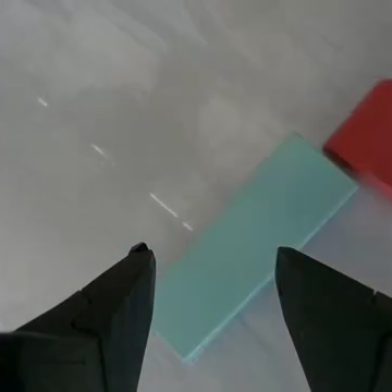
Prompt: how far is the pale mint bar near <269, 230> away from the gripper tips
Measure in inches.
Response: around 1.0 inches

